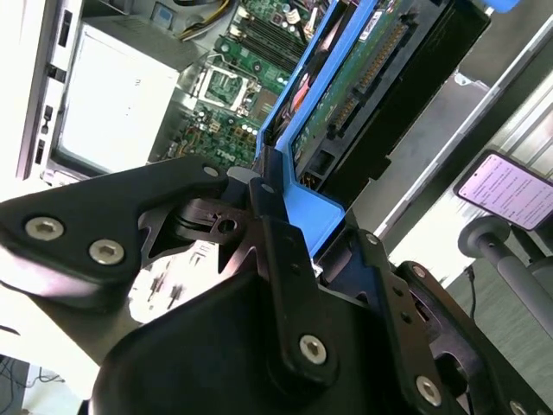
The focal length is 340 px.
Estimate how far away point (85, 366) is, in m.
0.061
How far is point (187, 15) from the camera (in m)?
0.390
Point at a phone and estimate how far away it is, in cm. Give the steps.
Location: (499, 186)
Edges: (495, 214), (521, 166)
Size in pixels = sqrt((521 - 495)**2 + (214 - 166)**2) = 55 px
Physical size ~ 7.9 cm
Depth = focal length * physical size / size in pixels = 340 * 7.9 / 55 = 48.8 cm
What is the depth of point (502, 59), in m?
0.285
